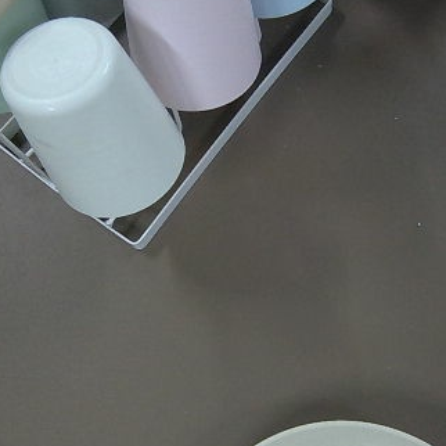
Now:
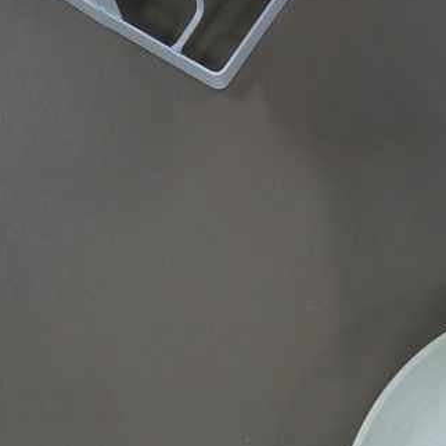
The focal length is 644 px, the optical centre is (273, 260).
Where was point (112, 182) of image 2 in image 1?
[60, 313]
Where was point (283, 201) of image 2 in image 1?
[175, 333]
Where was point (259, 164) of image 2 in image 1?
[161, 305]
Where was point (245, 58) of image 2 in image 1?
[159, 227]
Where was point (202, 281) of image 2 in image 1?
[115, 388]
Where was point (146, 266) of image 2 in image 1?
[77, 375]
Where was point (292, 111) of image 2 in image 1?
[188, 267]
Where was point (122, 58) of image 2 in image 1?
[74, 223]
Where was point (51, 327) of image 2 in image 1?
[11, 414]
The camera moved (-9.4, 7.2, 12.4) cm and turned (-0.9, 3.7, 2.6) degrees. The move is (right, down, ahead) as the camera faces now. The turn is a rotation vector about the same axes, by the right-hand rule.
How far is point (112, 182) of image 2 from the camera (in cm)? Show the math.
Match in image 1: (60, 313)
Lens distortion: small
Corrected for the turn = (60, 313) rotated by (0.9, -3.7, -2.6) degrees = (16, 315)
Shift in y = 315 - 182 = 133 px
Pixels from centre = 315 - 260 = 55 px
Depth = (focal length * move down - pixels from centre * move ahead) / shift = (644 * 7.2 - 55 * 12.4) / 133 = (4636.8 - 682) / 133 = 3954.8 / 133 = 29.7 cm
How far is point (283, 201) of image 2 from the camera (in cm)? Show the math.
Match in image 1: (175, 333)
Lens distortion: small
Corrected for the turn = (175, 333) rotated by (0.9, -3.7, -2.6) degrees = (135, 329)
Shift in x = 135 - 283 = -148 px
Pixels from centre = 135 - 273 = -138 px
Depth = (focal length * move right - pixels from centre * move ahead) / shift = (644 * (-9.4) - (-138) * 12.4) / (-148) = (-6053.6 - (-1711.2)) / (-148) = -4342.4 / (-148) = 29.3 cm
